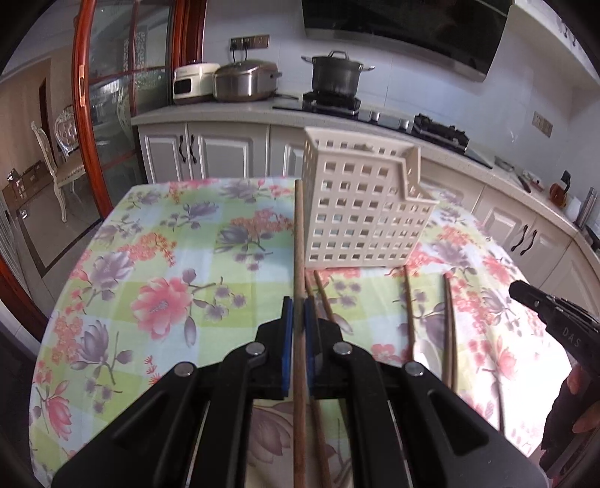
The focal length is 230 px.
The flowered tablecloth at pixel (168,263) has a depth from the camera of twenty-six centimetres.
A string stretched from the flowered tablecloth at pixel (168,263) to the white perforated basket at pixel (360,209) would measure twenty-four centimetres.
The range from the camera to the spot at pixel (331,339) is eight centimetres.
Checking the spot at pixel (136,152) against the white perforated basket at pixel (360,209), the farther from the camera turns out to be the spot at pixel (136,152).
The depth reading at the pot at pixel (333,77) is sixty-nine centimetres.
